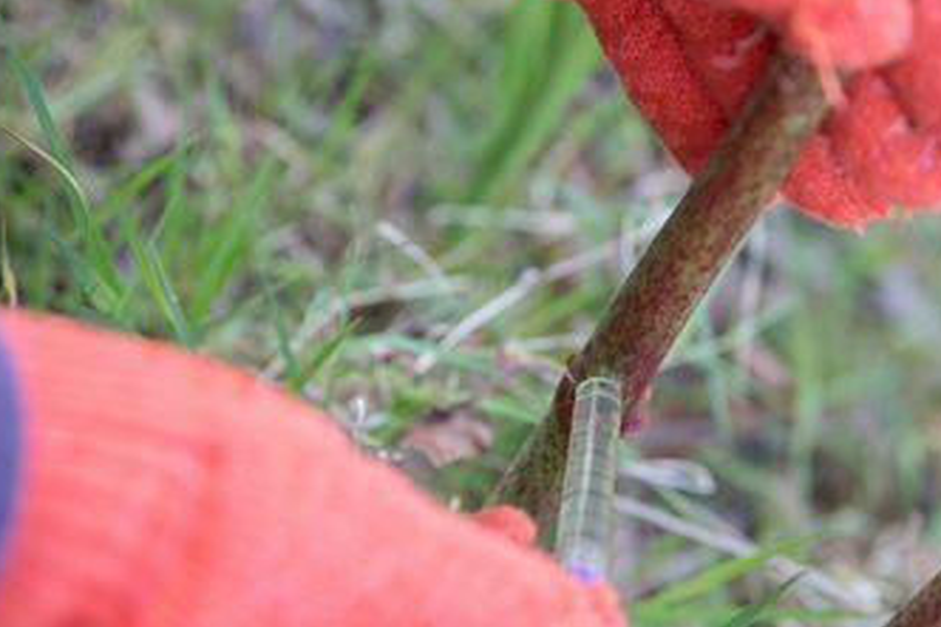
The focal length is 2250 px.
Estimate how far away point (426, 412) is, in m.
0.855
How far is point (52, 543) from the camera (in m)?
0.524
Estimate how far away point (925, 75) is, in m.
0.600
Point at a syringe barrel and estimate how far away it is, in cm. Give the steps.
Pixel: (590, 478)
Opposite edges: (582, 574), (599, 378)
Size in pixels = sqrt((599 - 582)**2 + (574 - 378)**2) = 197 px
True size ~ 5.5 cm
Distance = focal length * true size / size in pixels = 2250 * 5.5 / 197 = 62.8 cm
